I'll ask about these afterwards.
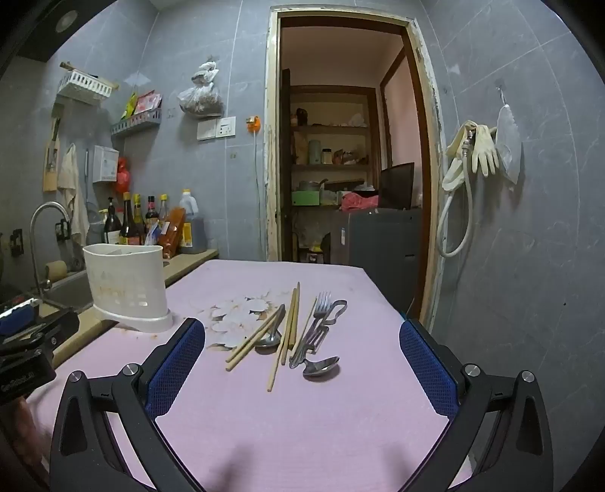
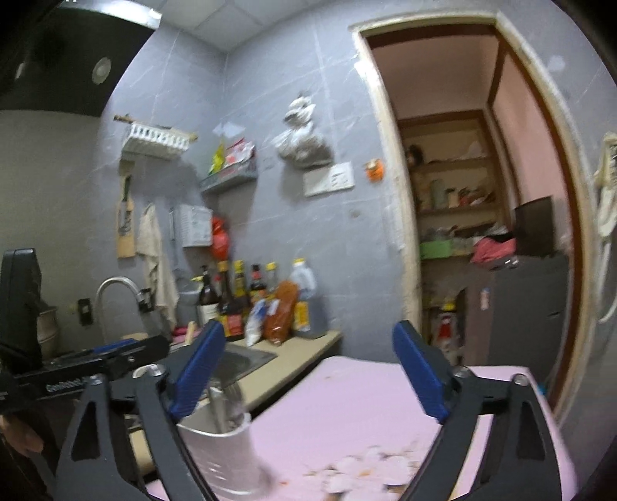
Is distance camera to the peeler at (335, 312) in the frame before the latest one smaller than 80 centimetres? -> Yes.
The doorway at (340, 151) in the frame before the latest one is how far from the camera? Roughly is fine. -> 205 centimetres.
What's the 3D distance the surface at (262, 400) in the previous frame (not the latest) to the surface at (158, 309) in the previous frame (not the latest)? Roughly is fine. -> 22 centimetres.
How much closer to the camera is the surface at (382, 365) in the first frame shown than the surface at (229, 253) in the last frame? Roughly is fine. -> 76 centimetres.
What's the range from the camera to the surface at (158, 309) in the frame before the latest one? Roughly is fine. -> 31 centimetres.
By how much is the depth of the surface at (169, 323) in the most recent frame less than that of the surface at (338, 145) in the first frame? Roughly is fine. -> 136 centimetres.
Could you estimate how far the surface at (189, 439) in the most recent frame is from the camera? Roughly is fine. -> 15 centimetres.
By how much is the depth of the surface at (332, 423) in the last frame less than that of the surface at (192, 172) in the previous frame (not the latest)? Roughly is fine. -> 55 centimetres.
